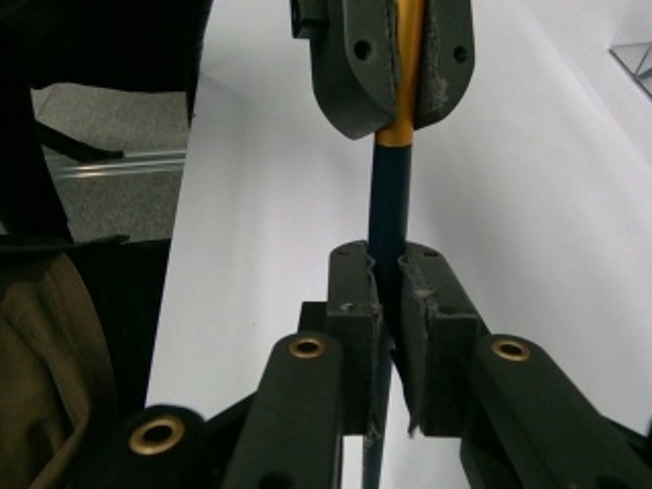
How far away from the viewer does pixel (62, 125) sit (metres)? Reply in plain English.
1.203 meters or so.
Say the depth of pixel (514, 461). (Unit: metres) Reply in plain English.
Depth: 0.056 meters.
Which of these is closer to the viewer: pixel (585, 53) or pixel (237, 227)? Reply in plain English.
That would be pixel (237, 227).
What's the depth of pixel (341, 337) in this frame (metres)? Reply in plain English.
The depth is 0.078 meters.
